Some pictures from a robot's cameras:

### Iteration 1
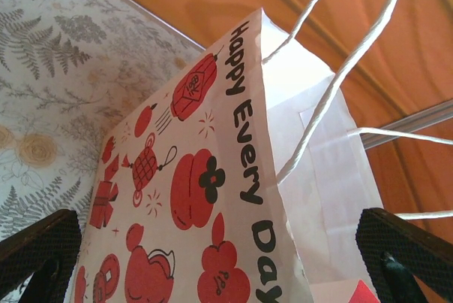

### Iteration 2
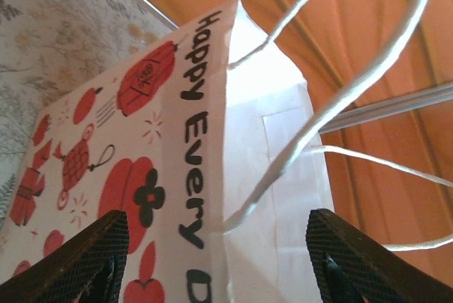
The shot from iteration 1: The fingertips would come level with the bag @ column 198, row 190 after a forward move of 8.5 centimeters.
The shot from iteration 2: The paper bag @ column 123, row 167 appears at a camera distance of 17.7 centimeters.
